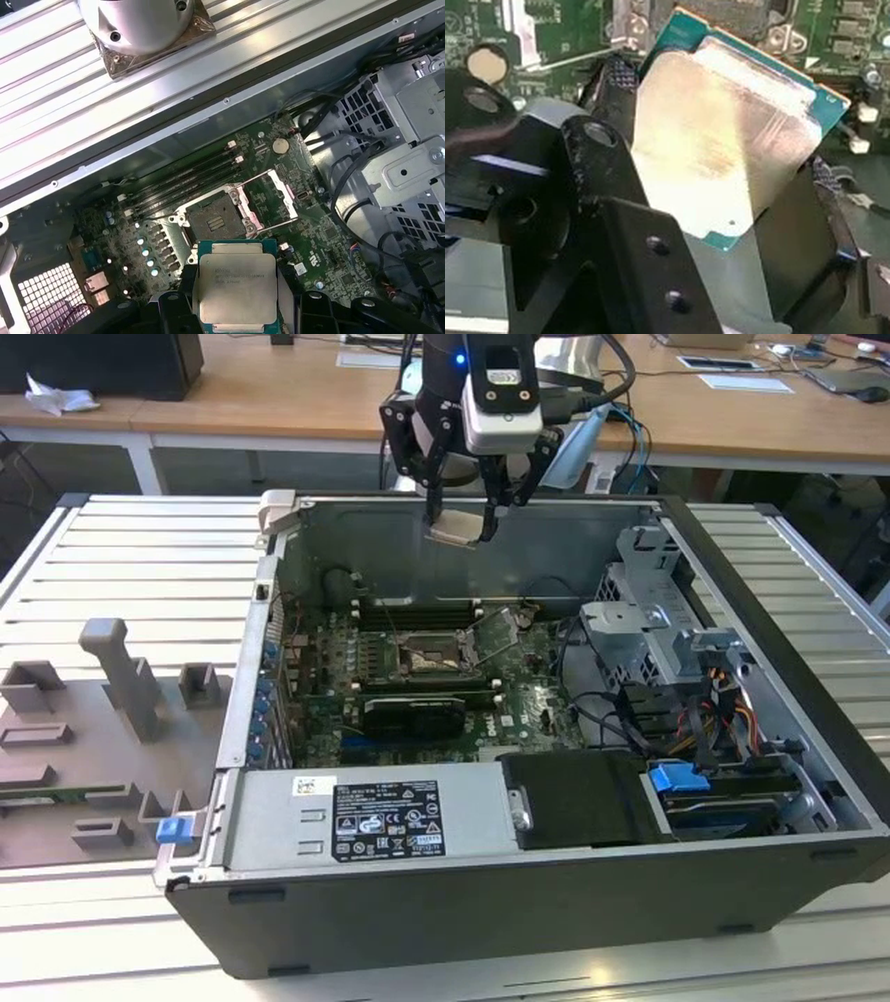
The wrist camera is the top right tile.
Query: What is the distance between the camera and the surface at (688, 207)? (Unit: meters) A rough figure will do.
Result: 0.15
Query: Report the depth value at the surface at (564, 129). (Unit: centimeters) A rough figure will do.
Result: 11
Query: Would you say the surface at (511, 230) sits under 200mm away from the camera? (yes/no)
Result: yes
